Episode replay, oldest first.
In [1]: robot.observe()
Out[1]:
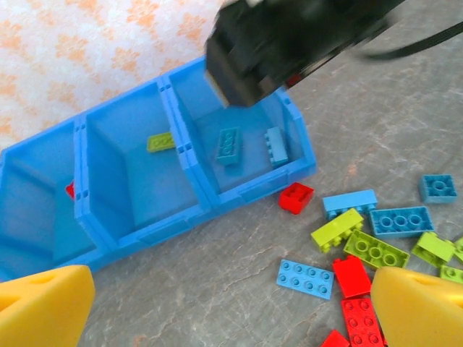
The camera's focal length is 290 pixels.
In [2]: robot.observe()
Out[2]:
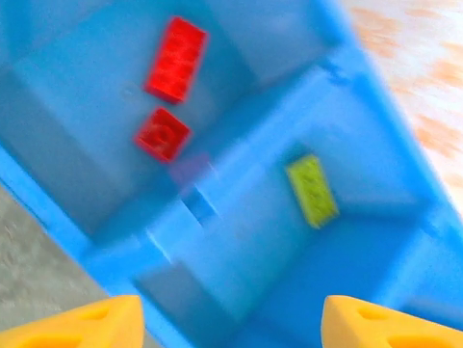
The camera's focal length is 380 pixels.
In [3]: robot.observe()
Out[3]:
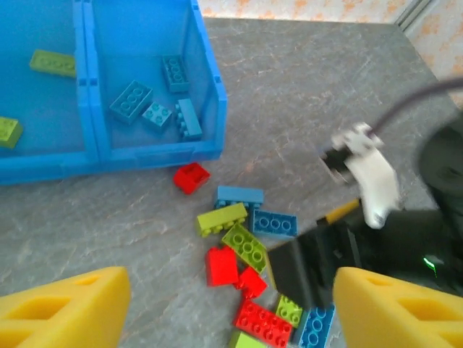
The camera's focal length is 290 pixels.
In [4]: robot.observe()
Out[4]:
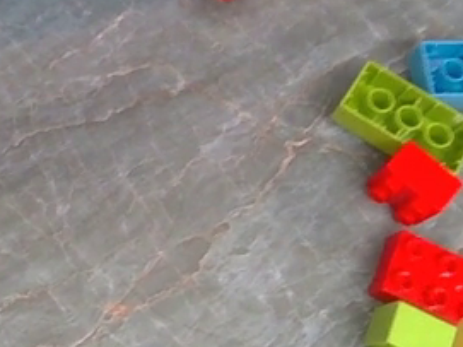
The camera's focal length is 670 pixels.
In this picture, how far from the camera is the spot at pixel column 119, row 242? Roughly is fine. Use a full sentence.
The distance from the camera to the spot at pixel column 119, row 242 is 0.34 m.
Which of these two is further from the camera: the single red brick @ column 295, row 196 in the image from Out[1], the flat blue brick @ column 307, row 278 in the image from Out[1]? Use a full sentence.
Comparing the single red brick @ column 295, row 196 in the image from Out[1] with the flat blue brick @ column 307, row 278 in the image from Out[1], the object at greater depth is the single red brick.
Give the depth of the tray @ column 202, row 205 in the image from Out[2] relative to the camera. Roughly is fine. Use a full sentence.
The tray @ column 202, row 205 in the image from Out[2] is at a depth of 0.21 m.
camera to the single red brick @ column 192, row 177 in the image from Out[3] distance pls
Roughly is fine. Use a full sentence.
Looking through the camera, the single red brick @ column 192, row 177 in the image from Out[3] is about 0.39 m away.
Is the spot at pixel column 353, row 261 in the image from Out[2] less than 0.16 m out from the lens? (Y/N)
N
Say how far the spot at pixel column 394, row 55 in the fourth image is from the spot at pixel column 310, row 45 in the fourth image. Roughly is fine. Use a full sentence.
Taking depth into account, the spot at pixel column 394, row 55 in the fourth image and the spot at pixel column 310, row 45 in the fourth image are 0.05 m apart.
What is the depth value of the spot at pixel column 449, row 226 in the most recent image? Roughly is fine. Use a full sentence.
The distance from the camera to the spot at pixel column 449, row 226 in the most recent image is 0.37 m.
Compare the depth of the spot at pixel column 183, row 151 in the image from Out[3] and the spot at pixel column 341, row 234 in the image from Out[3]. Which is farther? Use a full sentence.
Seen from the camera, of the spot at pixel column 183, row 151 in the image from Out[3] and the spot at pixel column 341, row 234 in the image from Out[3] the further one is the spot at pixel column 183, row 151 in the image from Out[3].
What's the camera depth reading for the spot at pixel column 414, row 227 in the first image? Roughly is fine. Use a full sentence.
The camera's distance to the spot at pixel column 414, row 227 in the first image comes out to 0.34 m.
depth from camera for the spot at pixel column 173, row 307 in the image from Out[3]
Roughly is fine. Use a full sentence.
Relative to the camera, the spot at pixel column 173, row 307 in the image from Out[3] sits at a depth of 0.33 m.
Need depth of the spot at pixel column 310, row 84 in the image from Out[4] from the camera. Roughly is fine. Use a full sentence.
The spot at pixel column 310, row 84 in the image from Out[4] appears at a camera distance of 0.38 m.
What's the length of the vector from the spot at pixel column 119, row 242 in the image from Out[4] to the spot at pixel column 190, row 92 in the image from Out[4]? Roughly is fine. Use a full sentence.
The distance separating the spot at pixel column 119, row 242 in the image from Out[4] and the spot at pixel column 190, row 92 in the image from Out[4] is roughly 0.09 m.
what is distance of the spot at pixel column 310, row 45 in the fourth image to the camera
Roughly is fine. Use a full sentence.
The camera is separated from the spot at pixel column 310, row 45 in the fourth image by 0.39 m.
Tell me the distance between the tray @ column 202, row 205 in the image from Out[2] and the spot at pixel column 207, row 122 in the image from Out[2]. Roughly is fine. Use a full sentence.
The actual distance between the tray @ column 202, row 205 in the image from Out[2] and the spot at pixel column 207, row 122 in the image from Out[2] is close to 0.14 m.
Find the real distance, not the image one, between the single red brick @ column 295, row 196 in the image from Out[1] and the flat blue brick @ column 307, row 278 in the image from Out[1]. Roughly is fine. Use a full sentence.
The direct distance between the single red brick @ column 295, row 196 in the image from Out[1] and the flat blue brick @ column 307, row 278 in the image from Out[1] works out to 0.11 m.
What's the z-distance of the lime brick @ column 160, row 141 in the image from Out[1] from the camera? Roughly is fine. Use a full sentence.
The lime brick @ column 160, row 141 in the image from Out[1] sits 0.53 m from the camera.
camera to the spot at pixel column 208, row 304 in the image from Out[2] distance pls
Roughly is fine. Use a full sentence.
The distance between the lens and the spot at pixel column 208, row 304 in the image from Out[2] is 0.33 m.
